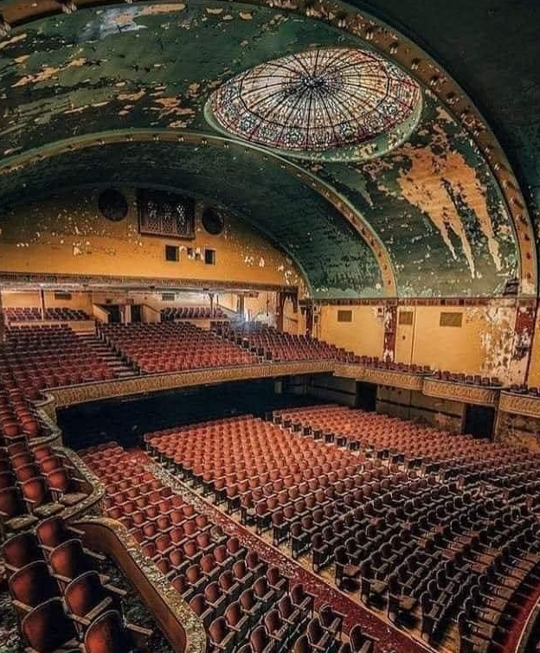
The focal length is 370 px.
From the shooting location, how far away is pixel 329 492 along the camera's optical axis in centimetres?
790

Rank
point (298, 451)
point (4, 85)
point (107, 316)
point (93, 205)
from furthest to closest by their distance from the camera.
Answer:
point (107, 316) > point (93, 205) > point (298, 451) > point (4, 85)

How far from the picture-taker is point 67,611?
6.86 ft

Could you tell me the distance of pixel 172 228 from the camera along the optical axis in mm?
13964

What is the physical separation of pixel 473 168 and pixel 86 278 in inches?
462

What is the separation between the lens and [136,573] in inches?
99.4

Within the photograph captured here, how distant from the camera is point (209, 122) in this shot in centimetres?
904

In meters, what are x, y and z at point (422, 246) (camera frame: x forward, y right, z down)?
(12.77, 5.22, -2.72)

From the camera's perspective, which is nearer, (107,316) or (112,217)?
(112,217)

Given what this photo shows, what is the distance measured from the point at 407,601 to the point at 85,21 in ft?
27.9

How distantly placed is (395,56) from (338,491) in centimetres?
832

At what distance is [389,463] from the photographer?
1026 centimetres

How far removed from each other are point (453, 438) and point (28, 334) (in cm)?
1518

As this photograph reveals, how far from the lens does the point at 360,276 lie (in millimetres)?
15606

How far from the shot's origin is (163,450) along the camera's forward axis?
32.8 ft

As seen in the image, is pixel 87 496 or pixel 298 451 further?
pixel 298 451

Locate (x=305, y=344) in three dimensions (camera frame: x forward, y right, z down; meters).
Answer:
(16.87, 1.59, 0.84)

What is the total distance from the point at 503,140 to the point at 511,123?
1.69ft

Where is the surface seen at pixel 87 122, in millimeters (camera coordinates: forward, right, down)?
(7676, -3779, -4227)

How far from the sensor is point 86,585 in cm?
235

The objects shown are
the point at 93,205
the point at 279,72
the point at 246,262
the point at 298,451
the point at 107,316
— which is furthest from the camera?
the point at 107,316

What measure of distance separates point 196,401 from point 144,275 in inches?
233

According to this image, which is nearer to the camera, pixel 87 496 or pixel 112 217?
pixel 87 496
